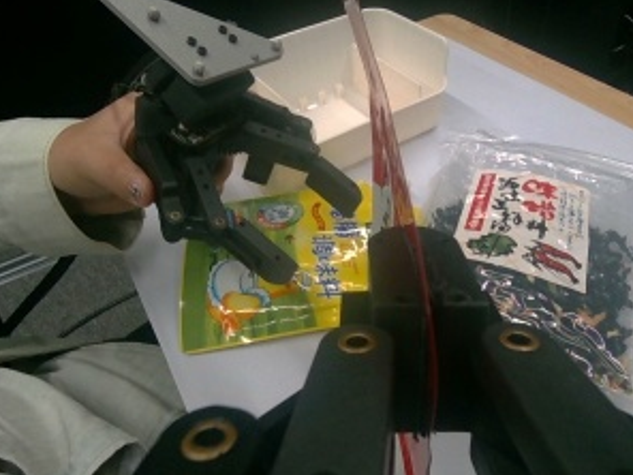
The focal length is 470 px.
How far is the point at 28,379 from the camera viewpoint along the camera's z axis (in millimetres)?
380

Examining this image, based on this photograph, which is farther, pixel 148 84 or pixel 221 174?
pixel 221 174

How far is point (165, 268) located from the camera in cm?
40.5

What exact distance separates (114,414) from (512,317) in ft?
1.012

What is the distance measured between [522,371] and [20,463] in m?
0.307

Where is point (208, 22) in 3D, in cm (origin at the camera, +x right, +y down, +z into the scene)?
(-5.3, -10.8, 23.8)

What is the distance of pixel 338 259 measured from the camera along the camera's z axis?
1.207 ft

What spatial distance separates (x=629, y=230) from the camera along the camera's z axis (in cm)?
34.7

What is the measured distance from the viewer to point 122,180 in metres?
0.277

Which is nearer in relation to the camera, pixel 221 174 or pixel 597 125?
pixel 221 174

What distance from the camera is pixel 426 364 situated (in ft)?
0.250

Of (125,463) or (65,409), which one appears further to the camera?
(65,409)

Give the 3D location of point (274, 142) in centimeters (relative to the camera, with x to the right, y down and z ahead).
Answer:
(-2.6, -6.1, 30.1)

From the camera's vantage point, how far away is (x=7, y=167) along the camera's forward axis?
31.3 centimetres

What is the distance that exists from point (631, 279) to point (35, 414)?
427 mm

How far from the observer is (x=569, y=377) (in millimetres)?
59

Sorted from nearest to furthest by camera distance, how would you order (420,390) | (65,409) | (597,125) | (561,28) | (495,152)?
1. (420,390)
2. (65,409)
3. (495,152)
4. (597,125)
5. (561,28)

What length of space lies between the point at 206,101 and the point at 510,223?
241 mm

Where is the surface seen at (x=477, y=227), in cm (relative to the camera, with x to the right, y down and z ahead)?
(12.7, -0.8, 35.3)

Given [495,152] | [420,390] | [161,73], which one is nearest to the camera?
[420,390]

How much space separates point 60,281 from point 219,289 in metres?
1.198

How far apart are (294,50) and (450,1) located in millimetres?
1006

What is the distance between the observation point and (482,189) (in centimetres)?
38.8
